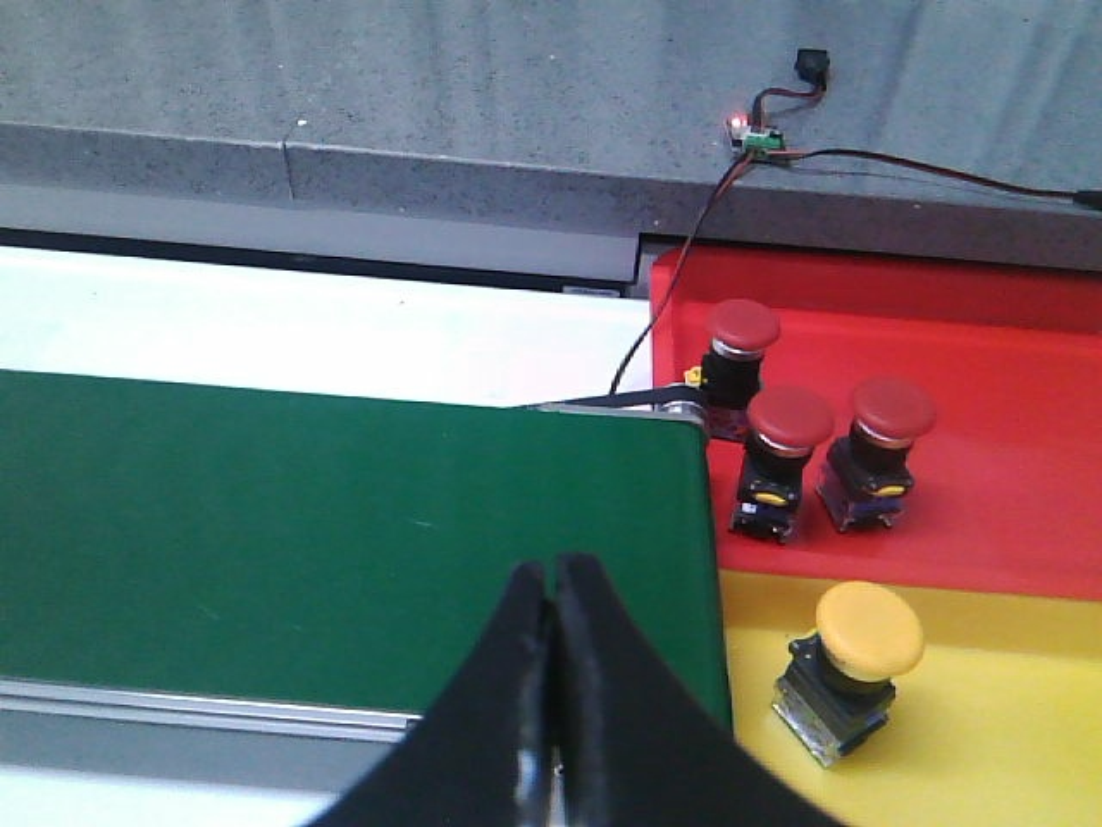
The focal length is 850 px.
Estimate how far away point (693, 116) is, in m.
0.563
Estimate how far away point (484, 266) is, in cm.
57.9
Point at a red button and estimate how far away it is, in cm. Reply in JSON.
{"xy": [794, 417], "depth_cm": 38.2}
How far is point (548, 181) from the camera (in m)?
0.510
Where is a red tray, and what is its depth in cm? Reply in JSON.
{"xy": [1001, 343], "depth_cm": 54.9}
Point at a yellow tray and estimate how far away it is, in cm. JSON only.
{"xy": [989, 739], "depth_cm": 35.4}
